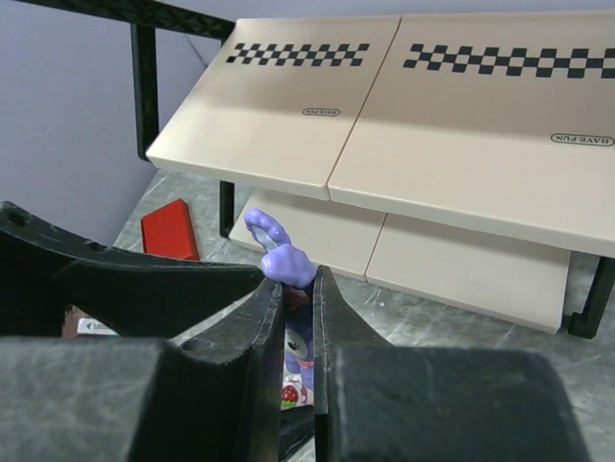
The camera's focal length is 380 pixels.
Query: What distance is point column 473, row 100 from the camera at in centimetres?
Result: 34.1
Query: Please tell me the depth of point column 273, row 36 as seen from the camera. (in centimetres)
Result: 47.9
Query: Depth check: which is nearer the camera, point column 248, row 387 or point column 118, row 162?
Result: point column 248, row 387
Query: Point column 478, row 169 and point column 175, row 163: which is further from the camera?
Result: point column 175, row 163
Query: From the camera, how far is point column 85, row 96 in centimetres?
Result: 64.3
